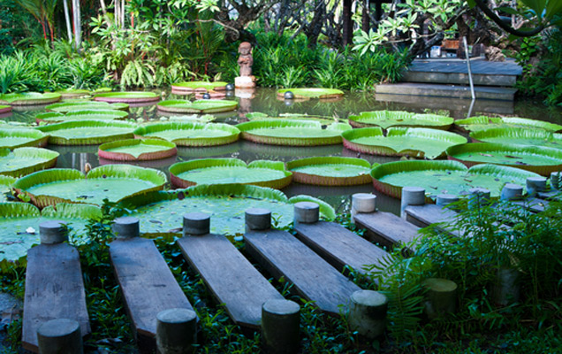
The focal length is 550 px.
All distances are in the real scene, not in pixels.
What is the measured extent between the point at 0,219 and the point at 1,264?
79cm

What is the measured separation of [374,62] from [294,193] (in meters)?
7.78

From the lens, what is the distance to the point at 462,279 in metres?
1.78

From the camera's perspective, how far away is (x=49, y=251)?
2119mm

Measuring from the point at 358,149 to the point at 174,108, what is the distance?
11.3ft

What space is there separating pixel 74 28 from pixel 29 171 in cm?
837

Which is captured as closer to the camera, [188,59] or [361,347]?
[361,347]

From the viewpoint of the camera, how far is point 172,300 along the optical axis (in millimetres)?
1780

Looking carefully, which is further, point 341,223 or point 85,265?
point 341,223

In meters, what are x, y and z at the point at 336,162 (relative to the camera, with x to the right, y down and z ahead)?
(0.48, -0.13, 4.73)

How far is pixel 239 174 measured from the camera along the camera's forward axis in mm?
4289

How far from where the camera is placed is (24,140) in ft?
17.7

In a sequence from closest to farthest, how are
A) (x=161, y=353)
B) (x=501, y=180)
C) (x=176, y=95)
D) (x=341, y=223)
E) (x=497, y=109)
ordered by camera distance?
(x=161, y=353)
(x=341, y=223)
(x=501, y=180)
(x=497, y=109)
(x=176, y=95)

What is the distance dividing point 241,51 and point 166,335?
10754 millimetres

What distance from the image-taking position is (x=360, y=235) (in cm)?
259

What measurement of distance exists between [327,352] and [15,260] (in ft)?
4.76

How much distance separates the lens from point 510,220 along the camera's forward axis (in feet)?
6.23

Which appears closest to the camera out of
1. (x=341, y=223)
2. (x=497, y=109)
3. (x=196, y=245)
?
(x=196, y=245)

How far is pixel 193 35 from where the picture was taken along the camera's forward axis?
500 inches

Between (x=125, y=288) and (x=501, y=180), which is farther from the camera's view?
(x=501, y=180)

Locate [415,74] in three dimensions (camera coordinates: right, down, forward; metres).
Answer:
(2.80, -2.12, 11.42)

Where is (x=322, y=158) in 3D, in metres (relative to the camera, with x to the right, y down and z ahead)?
(0.36, -0.16, 4.73)

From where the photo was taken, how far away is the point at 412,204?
270cm
